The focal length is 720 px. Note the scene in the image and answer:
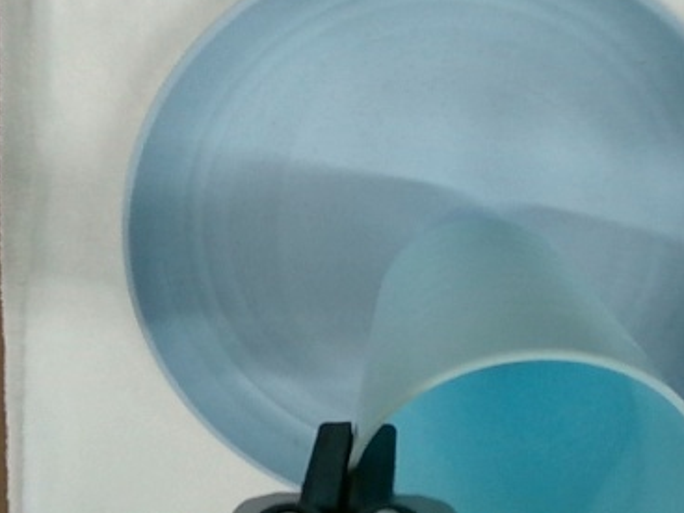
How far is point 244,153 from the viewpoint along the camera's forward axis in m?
0.23

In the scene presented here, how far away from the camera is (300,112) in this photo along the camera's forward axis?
22.5cm

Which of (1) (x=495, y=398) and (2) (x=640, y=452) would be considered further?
(1) (x=495, y=398)

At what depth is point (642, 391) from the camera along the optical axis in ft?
0.58

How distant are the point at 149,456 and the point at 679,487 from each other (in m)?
0.21

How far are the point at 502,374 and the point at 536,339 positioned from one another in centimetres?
9.9

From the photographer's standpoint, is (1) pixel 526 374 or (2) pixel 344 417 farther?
(2) pixel 344 417

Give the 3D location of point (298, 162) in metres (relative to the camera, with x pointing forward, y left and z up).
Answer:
(0.232, 0.014, 0.030)

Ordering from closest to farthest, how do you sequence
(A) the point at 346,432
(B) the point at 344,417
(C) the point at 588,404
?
(A) the point at 346,432 → (C) the point at 588,404 → (B) the point at 344,417

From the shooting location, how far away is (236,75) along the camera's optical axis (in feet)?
0.73

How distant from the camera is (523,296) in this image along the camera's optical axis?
0.17 metres

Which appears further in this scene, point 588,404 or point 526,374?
point 526,374

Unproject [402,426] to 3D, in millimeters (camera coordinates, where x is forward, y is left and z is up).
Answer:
(216, -18, -50)

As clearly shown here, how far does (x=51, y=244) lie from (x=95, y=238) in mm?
17

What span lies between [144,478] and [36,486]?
46mm

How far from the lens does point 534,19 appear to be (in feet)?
0.67

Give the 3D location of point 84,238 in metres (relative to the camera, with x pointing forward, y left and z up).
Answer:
(0.258, 0.089, 0.006)

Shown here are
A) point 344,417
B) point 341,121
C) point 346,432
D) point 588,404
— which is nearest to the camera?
point 346,432

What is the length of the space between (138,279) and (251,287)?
0.04m

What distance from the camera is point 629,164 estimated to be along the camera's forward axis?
0.717 ft

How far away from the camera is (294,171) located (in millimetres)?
233

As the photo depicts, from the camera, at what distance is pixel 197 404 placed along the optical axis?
254mm

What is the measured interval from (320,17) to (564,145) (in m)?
0.09
